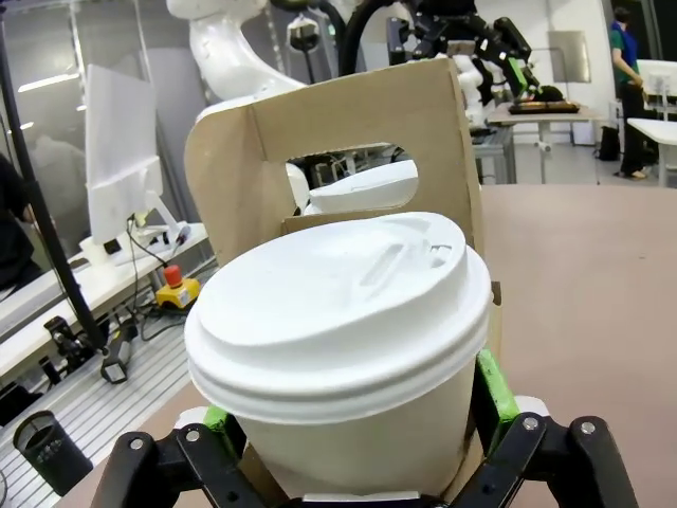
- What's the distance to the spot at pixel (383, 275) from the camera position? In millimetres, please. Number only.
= 84
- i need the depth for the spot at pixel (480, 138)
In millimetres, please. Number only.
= 2076
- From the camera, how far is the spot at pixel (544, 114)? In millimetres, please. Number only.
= 1669
